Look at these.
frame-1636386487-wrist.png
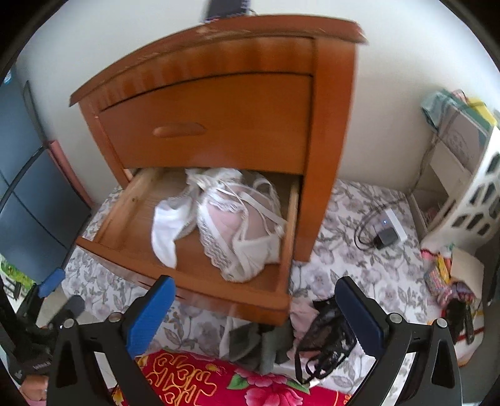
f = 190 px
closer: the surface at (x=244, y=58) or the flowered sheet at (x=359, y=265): the surface at (x=244, y=58)
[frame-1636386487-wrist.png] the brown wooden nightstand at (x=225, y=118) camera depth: 22.8 cm
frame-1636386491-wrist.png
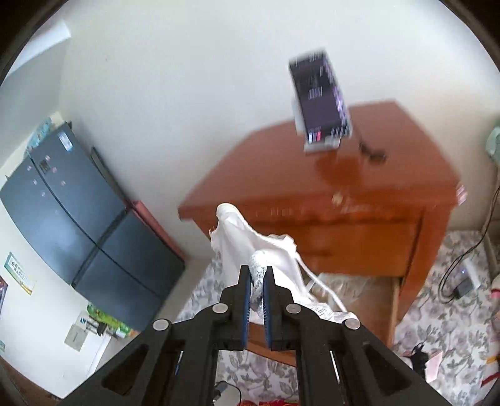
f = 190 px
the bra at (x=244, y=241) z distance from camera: 13.7 cm
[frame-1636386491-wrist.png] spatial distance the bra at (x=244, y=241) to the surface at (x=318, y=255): 24.1 cm
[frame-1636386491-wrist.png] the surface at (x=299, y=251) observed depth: 35.1 cm
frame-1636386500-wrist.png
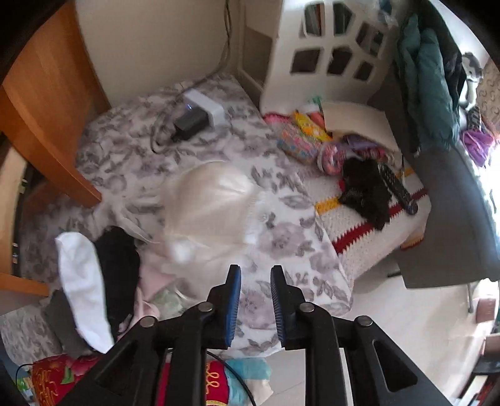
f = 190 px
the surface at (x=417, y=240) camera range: 45.0 cm
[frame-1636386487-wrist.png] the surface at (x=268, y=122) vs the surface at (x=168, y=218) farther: the surface at (x=168, y=218)
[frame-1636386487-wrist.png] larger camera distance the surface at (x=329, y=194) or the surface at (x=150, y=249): the surface at (x=150, y=249)
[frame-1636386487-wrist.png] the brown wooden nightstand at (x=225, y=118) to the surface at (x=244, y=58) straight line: 8.8 cm
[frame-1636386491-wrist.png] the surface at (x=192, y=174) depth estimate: 94.3 cm
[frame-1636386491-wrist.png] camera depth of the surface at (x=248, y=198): 30.6 cm
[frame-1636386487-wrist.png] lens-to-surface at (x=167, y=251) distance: 27.0 cm
